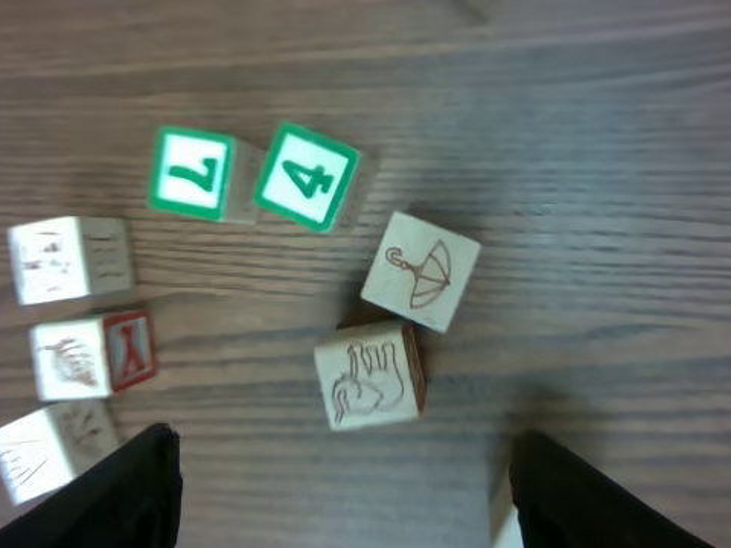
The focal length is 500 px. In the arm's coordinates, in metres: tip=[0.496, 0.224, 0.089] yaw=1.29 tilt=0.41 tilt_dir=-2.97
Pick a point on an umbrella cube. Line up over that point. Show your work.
Umbrella cube: at (422, 270)
Going straight down, the gripper lands at: (396, 369)
Gap right in the image ≈ 0.008 m
Gap up in the image ≈ 0.033 m
Image right, in the arm's axes = (cos(yaw), sin(yaw)) = (cos(1.29), sin(1.29)) = (0.277, 0.961)
Image up, in the arm's axes = (-sin(yaw), cos(yaw)) = (-0.961, 0.277)
Move = gap right · image right + gap up · image up = 0.008 · (0.277, 0.961) + 0.033 · (-0.961, 0.277) = (-0.029, 0.017) m
Target = tip + move = (0.496, 0.224) + (-0.029, 0.017) = (0.467, 0.241) m
Distance to move = √((-0.029)² + 0.017²) = 0.034 m
Lined up before moving (within 0.02 m)? 0.034 ≥ 0.02, so no
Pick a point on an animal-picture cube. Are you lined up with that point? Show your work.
Animal-picture cube: at (370, 382)
Going straight down, the gripper lands at: (396, 369)
Gap right in the image ≈ -0.008 m
Gap up in the image ≈ -0.004 m
Image right, in the arm's axes = (cos(yaw), sin(yaw)) = (cos(1.29), sin(1.29)) = (0.277, 0.961)
Image up, in the arm's axes = (-sin(yaw), cos(yaw)) = (-0.961, 0.277)
Move = gap right · image right + gap up · image up = -0.008 · (0.277, 0.961) + (-0.004) · (-0.961, 0.277) = (0.002, -0.009) m
Target = tip + move = (0.496, 0.224) + (0.002, -0.009) = (0.498, 0.215) m
Distance to move = √(0.002² + (-0.009)²) = 0.009 m
Lined up (within 0.02 m)? 0.009 < 0.02, so yes
